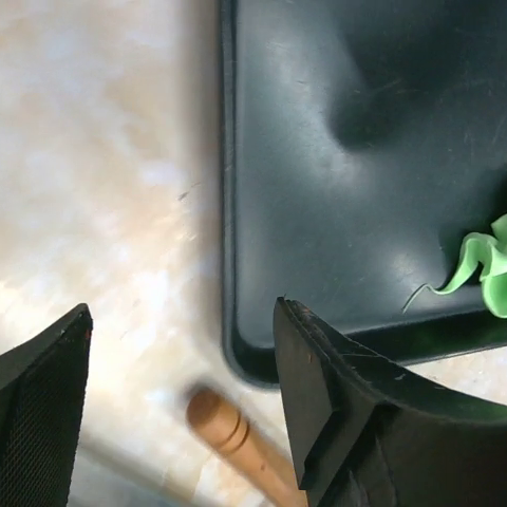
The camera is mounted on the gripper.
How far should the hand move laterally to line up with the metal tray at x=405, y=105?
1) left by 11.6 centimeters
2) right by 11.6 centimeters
2
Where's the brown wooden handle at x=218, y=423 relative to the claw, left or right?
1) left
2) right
2
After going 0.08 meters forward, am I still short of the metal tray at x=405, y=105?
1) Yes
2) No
1
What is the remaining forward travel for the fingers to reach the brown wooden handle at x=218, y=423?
1.2 centimeters
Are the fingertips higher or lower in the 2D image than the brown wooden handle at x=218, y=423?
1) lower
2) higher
2
